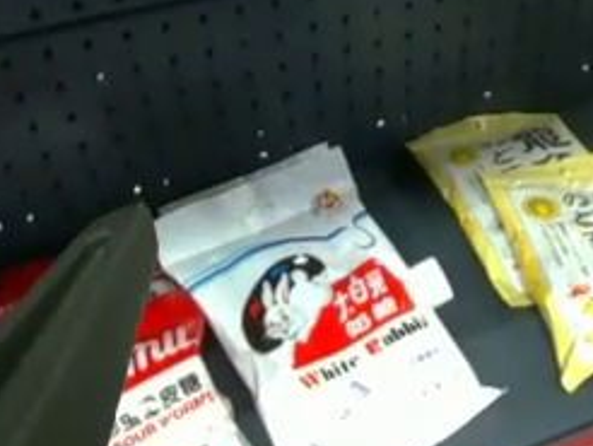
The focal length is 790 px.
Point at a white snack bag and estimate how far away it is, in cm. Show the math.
Pixel: (353, 367)
Opposite edges: (239, 370), (402, 264)
Apparent span = √((402 - 239)² + (370 - 264)²) = 194 px
Actual span ≈ 12.2 cm
Distance = focal length × actual span / apparent span = 790 × 12.2 / 194 = 49.7 cm
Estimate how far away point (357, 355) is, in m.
0.473
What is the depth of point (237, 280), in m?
0.491
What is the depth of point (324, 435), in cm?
45.1
